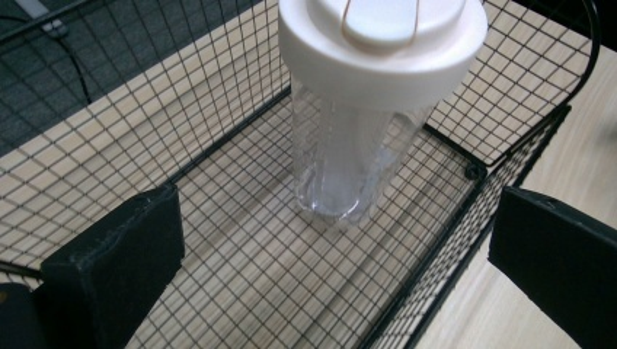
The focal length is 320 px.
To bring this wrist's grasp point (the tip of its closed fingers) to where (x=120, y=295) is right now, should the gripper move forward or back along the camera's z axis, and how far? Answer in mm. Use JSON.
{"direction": "back", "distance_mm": 53}

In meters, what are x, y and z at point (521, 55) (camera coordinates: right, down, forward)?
(0.258, -0.142, 0.375)

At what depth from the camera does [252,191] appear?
0.912 ft

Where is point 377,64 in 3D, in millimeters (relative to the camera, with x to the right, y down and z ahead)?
(24, -37, 106)

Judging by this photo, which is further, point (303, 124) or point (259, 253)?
point (259, 253)

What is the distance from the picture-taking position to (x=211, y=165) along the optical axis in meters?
0.289

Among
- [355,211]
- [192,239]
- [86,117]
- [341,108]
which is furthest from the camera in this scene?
[86,117]

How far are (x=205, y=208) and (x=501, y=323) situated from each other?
9.85 inches

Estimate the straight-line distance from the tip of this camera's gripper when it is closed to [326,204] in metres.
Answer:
0.106

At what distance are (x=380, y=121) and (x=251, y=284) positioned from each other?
0.170 m

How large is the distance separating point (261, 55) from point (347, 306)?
0.895ft

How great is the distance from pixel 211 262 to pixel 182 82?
195 millimetres

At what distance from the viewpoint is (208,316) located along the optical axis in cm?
23.0

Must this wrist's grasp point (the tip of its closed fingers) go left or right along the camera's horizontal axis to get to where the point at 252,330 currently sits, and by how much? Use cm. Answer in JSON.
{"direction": "left", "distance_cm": 5.0}

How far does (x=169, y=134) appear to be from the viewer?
30.2 cm

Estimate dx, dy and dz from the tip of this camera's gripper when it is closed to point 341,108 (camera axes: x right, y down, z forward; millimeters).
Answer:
(3, -33, 15)

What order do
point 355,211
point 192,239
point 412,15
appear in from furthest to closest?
point 192,239 → point 355,211 → point 412,15

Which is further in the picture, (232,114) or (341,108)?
(232,114)

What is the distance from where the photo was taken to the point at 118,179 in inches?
10.98

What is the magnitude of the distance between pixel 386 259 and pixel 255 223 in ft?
0.366

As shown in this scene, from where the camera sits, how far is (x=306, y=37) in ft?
0.365

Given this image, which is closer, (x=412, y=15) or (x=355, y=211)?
(x=412, y=15)

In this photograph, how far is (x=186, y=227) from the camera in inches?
10.30

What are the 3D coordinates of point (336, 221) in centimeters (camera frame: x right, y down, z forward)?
(2.3, 3.7, 24.2)

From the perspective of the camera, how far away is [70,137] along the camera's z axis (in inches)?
11.55

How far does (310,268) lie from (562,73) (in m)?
0.370

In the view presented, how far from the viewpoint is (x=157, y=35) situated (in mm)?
1253
